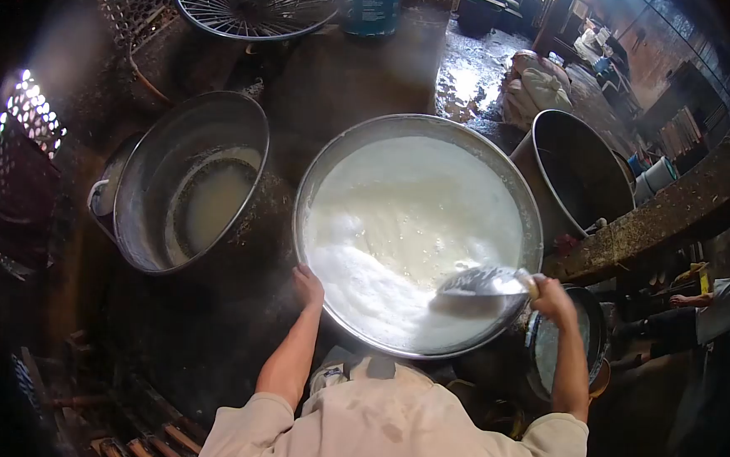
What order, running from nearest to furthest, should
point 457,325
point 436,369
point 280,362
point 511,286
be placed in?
1. point 280,362
2. point 511,286
3. point 457,325
4. point 436,369

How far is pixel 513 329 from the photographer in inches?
27.04

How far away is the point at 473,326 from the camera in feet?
2.17

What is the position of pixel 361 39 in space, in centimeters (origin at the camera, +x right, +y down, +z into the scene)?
(-2.6, -79.9, 87.3)

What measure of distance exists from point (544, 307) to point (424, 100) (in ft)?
4.43

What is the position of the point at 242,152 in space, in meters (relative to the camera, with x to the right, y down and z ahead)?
(-0.610, -0.374, 1.129)

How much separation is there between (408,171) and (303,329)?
0.62m

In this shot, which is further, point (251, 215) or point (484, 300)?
point (251, 215)

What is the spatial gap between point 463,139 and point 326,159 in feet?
1.65

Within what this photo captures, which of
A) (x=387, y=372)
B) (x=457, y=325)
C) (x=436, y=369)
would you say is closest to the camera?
(x=387, y=372)

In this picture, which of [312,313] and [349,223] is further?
[349,223]

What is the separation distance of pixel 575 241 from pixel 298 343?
3.220ft

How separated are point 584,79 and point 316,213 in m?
4.38

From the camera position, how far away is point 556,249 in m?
0.87

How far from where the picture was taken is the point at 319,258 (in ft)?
2.44

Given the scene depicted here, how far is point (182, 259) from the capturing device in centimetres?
99.0

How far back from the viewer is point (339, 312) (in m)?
0.67

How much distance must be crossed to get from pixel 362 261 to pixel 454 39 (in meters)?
2.95

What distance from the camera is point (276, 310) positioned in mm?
1264

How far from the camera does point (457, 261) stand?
766 millimetres

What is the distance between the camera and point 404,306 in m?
0.72

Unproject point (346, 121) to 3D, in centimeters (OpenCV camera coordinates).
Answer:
(-10.4, -57.8, 131.4)

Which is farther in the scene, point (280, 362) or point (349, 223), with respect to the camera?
point (349, 223)
